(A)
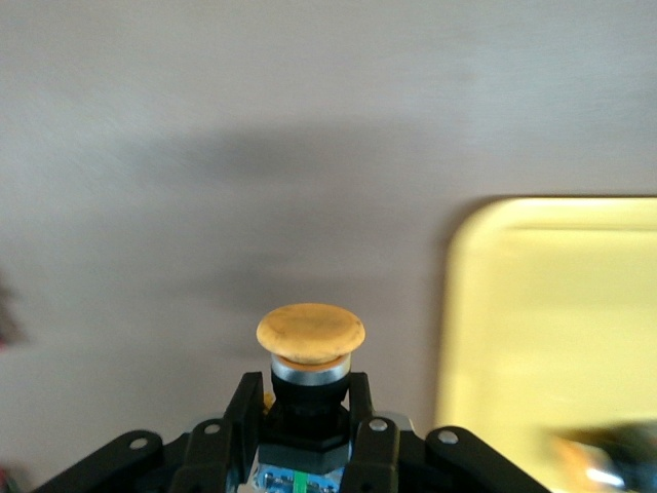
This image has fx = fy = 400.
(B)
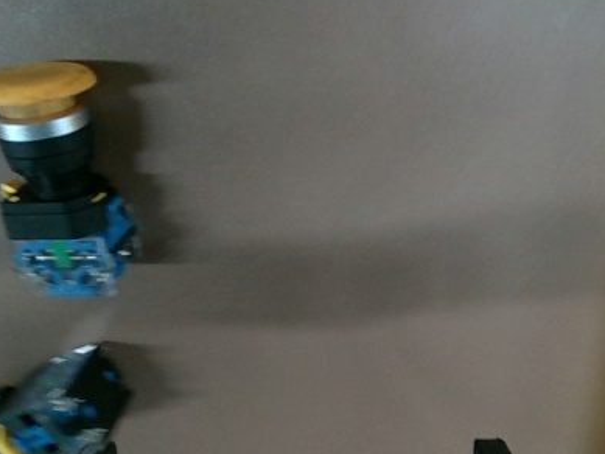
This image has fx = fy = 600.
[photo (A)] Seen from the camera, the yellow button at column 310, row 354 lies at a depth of 12.7 cm.
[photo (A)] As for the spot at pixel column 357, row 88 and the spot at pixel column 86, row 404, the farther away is the spot at pixel column 86, row 404.
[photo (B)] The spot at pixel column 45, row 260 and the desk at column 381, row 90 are 13.0 cm apart.
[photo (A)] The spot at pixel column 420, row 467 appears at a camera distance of 10.4 cm.
